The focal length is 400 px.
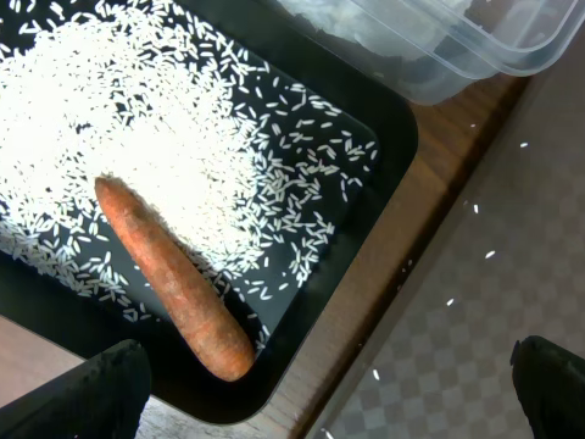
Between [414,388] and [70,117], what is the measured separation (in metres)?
0.252

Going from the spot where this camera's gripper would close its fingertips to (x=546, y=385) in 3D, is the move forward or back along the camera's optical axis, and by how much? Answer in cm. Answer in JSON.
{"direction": "back", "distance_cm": 2.1}

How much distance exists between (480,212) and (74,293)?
240 mm

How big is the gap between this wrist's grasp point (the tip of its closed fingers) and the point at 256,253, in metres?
0.140

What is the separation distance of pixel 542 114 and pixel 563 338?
0.145 m

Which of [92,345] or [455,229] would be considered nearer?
[92,345]

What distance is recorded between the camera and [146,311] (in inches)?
9.03

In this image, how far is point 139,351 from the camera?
99mm

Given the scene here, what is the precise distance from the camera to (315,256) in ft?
0.762

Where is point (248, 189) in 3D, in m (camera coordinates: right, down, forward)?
(-0.025, -0.017, 0.231)

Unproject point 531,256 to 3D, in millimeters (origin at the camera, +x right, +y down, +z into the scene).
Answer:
(152, 24, 237)

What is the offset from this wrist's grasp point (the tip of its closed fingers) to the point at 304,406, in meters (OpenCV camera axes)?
(-0.001, 0.078, 0.141)

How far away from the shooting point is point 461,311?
0.236 metres

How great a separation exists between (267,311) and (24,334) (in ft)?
0.437

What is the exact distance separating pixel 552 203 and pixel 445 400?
14.2cm

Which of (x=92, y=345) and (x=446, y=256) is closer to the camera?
(x=92, y=345)

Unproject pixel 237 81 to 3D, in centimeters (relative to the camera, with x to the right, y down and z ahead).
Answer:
(-3.1, -7.9, 23.0)

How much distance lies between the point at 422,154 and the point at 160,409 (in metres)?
0.215

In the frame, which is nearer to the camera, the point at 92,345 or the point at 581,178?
the point at 92,345

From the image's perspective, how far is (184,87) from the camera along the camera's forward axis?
22.9cm

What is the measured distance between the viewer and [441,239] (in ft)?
0.773

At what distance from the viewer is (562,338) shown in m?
0.238

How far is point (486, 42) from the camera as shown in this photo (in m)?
0.142

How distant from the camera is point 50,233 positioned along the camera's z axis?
0.747 ft

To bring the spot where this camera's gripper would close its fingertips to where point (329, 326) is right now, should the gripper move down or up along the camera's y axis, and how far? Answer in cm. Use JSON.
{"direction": "down", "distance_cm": 3.0}
